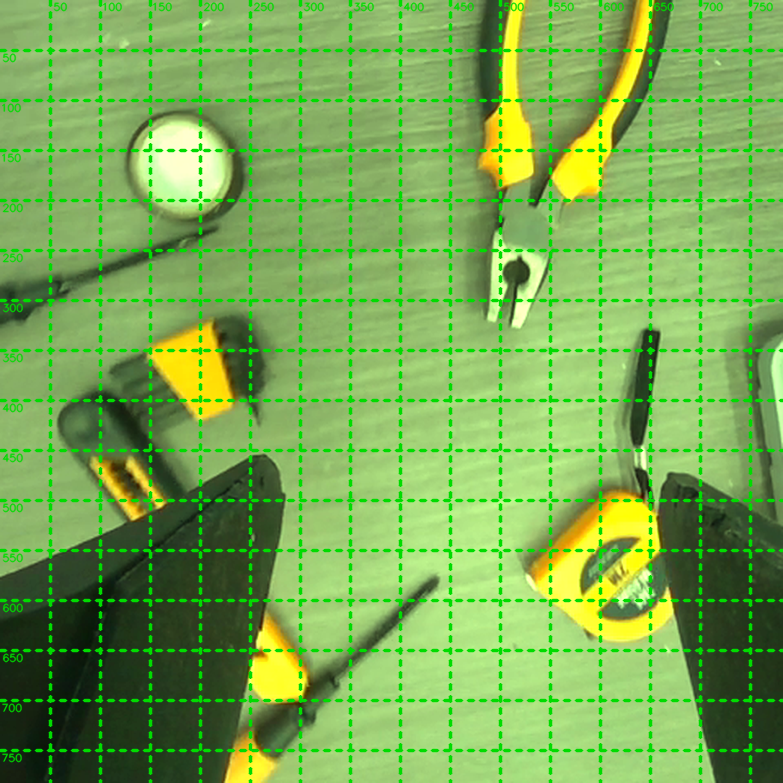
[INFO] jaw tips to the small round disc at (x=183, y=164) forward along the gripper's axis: 0.161 m.
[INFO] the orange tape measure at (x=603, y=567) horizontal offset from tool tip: 0.056 m to the right.
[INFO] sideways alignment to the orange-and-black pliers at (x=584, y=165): 0.044 m to the right.
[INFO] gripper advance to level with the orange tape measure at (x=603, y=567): 0.057 m.
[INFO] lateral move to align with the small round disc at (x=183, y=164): 0.112 m to the left.
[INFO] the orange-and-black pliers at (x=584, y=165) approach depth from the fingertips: 0.166 m.
